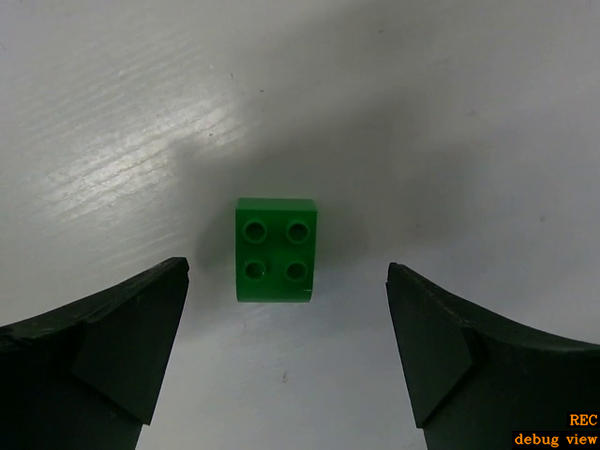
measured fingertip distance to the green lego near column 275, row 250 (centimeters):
1
